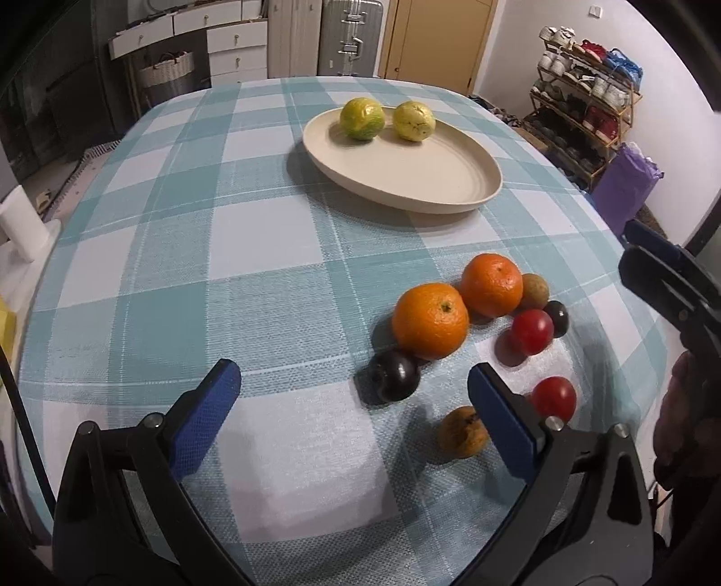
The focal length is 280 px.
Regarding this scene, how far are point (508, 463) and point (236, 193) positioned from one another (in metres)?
0.245

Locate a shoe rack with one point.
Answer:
[580, 104]

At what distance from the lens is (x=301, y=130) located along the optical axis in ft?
0.944

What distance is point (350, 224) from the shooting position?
201mm

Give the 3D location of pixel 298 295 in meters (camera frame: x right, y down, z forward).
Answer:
(-0.032, 0.008, 0.162)

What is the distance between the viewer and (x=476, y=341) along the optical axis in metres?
0.156

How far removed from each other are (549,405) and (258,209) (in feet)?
0.769

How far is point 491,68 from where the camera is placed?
1.698 meters

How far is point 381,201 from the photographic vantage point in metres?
0.193

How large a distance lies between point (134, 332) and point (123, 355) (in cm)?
1.7

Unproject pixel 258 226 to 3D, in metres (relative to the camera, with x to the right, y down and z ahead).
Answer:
(-0.068, -0.040, 0.190)

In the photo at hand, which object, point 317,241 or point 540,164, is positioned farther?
point 540,164

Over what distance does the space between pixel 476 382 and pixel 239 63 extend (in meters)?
1.790

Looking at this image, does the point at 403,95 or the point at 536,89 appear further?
the point at 536,89

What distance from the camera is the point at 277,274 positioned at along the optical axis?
16.8cm

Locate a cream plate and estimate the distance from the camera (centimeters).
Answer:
[432, 180], 24.4 centimeters

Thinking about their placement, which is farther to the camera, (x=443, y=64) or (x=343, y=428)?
(x=443, y=64)

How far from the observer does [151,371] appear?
12.1 centimetres

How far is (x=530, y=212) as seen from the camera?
0.819 ft
